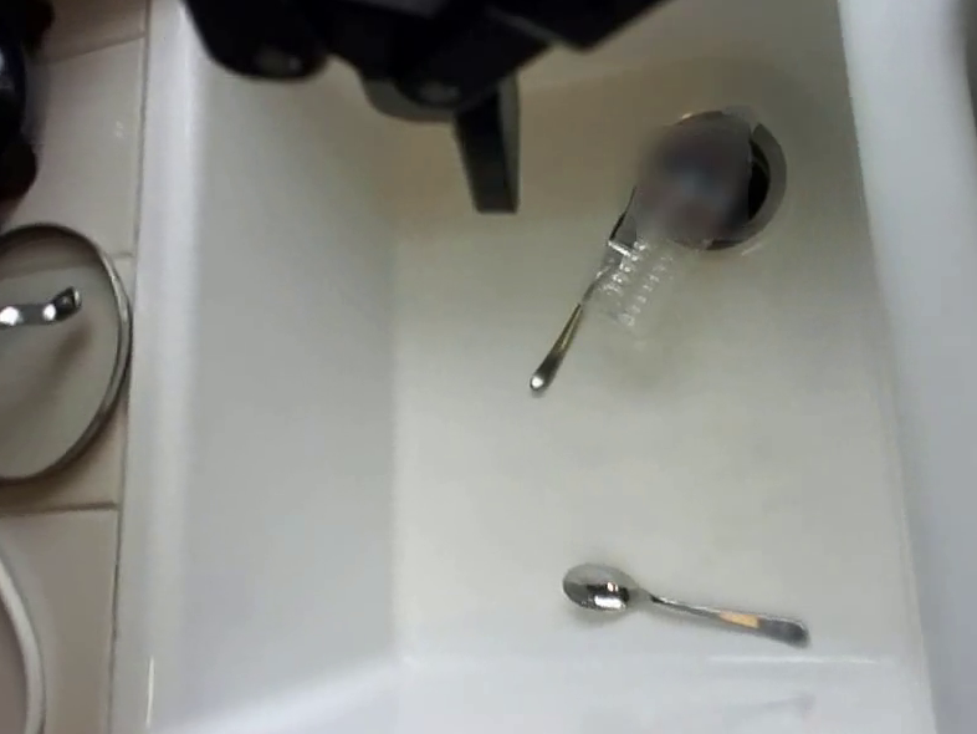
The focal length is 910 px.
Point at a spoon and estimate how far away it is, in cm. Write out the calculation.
Position in the image: (602, 589)
Endpoints: (563, 581), (801, 624)
Size in pixels = sqrt((801 - 563)^2 + (624 - 581)^2) = 242 px
Real size: about 8.7 cm
Distance = focal length * real size / size in pixels = 910 * 8.7 / 242 = 32.7 cm
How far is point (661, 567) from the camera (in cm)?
33.1
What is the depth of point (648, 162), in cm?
35.7
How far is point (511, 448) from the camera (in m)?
0.360
